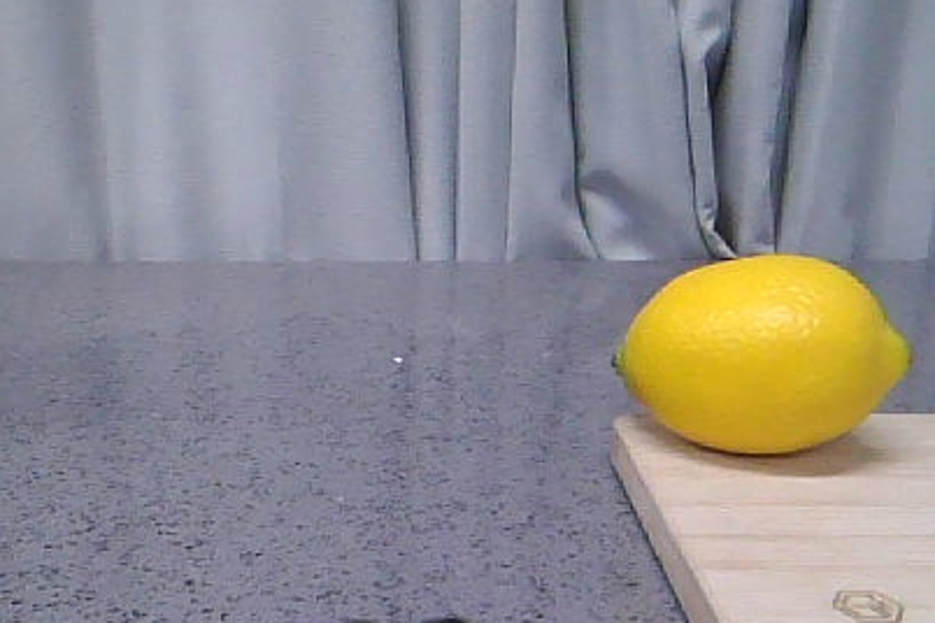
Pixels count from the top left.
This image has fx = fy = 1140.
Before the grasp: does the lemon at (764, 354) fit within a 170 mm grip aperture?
Yes.
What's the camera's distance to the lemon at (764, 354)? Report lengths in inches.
The lemon at (764, 354) sits 14.1 in from the camera.
